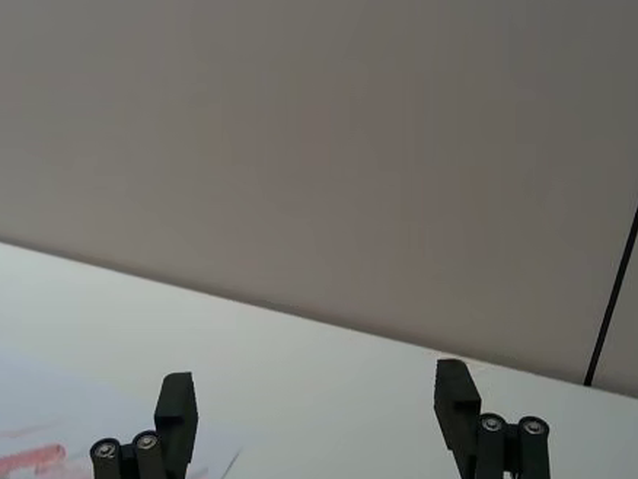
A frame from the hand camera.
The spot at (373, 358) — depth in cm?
Roughly 41.9 centimetres
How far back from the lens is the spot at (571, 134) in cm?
Roughly 37.8 centimetres
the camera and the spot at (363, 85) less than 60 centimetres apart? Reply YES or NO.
YES
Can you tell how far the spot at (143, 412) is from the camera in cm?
Roughly 36.2 centimetres
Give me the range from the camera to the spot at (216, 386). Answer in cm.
Roughly 38.6 centimetres
